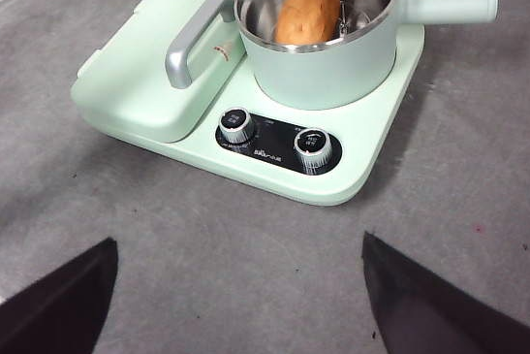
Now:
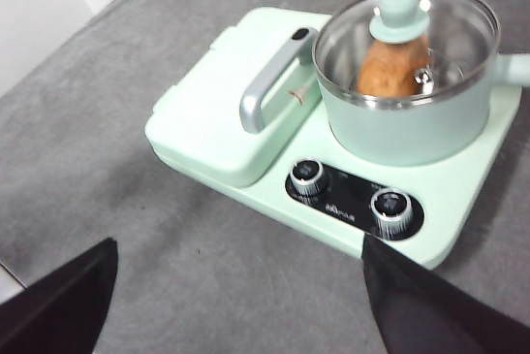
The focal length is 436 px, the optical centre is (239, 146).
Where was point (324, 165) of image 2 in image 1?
[251, 114]
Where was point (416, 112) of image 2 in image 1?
[330, 53]
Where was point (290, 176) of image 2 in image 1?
[219, 126]
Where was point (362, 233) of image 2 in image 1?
[288, 171]
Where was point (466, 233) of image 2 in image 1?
[381, 166]
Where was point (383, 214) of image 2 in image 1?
[306, 151]
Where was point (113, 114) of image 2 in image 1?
[37, 87]
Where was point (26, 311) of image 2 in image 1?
on the gripper
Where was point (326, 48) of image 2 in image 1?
[246, 3]
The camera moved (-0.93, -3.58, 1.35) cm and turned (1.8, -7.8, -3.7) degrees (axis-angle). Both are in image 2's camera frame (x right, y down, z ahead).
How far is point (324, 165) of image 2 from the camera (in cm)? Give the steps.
Same point in image 1: (251, 114)
Lens distortion: small
Without the rotation = (251, 114) rotated by (-1.8, 7.8, 3.7) degrees = (313, 130)
Disparity in y = 130 − 165 = -35 px
Pixels from centre = 130 − 146 = -16 px
Depth = (focal length × move down − pixels from centre × move ahead) ÷ disparity = (436 × (-3.58) − (-16) × 1.35) ÷ (-35) = (-1560.88 − (-21.6)) ÷ (-35) = -1539.28 ÷ (-35) = 44.0 cm
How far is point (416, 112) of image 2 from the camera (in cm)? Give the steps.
Same point in image 1: (330, 53)
Lens distortion: small
Without the rotation = (330, 53) rotated by (-1.8, 7.8, 3.7) degrees = (399, 72)
Disparity in y = 72 − 112 = -40 px
Pixels from centre = 72 − 146 = -74 px
Depth = (focal length × move down − pixels from centre × move ahead) ÷ disparity = (436 × (-3.58) − (-74) × 1.35) ÷ (-40) = (-1560.88 − (-99.9)) ÷ (-40) = -1460.98 ÷ (-40) = 36.5 cm
